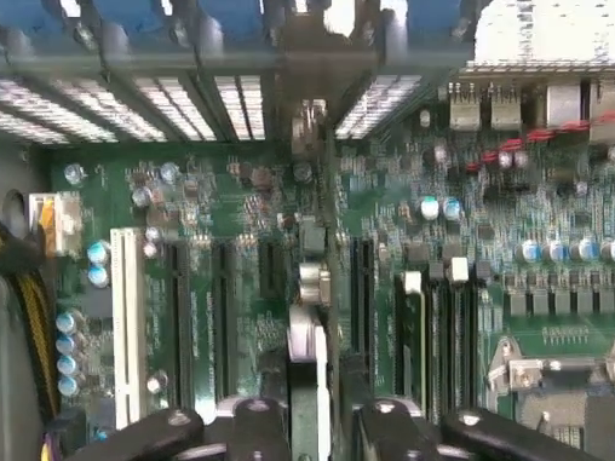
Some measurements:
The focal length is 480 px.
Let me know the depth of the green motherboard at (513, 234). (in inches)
8.7 in.
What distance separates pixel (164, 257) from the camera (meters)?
0.208 m.
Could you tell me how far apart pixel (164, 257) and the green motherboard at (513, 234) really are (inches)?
6.2 in.
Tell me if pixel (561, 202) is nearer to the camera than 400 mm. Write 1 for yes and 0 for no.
1
